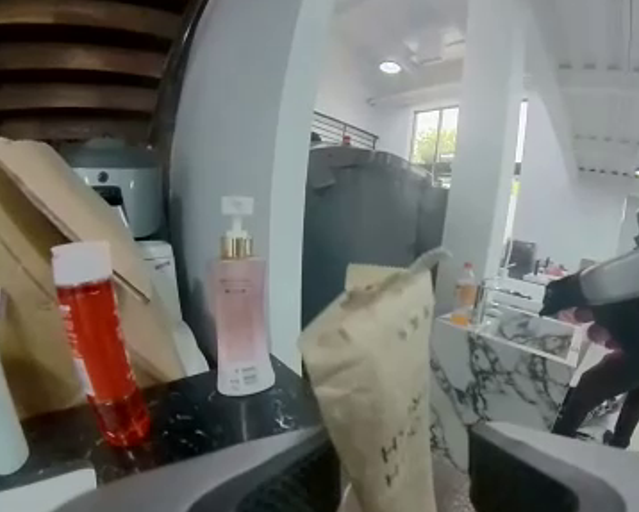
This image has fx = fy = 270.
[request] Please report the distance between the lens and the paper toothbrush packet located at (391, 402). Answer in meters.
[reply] 0.07 metres
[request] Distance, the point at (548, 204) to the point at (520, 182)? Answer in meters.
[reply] 0.74 metres
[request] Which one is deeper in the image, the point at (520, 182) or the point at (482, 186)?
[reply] The point at (520, 182)
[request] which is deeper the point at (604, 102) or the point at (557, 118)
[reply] The point at (557, 118)
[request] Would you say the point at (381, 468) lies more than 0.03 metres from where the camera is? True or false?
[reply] True
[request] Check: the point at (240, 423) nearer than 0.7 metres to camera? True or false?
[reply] True
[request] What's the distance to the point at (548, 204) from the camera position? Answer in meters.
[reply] 3.95 metres
